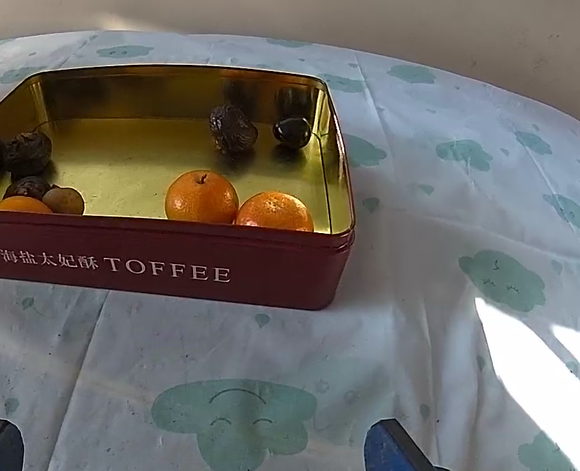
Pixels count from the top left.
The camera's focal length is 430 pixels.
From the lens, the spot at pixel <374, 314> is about 219 mm away.
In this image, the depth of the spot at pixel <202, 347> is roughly 190 mm.
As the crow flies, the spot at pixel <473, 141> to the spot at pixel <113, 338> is 365 mm.
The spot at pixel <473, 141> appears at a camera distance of 388 mm.
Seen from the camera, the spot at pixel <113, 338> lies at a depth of 185 mm.
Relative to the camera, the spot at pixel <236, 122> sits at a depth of 292 mm.
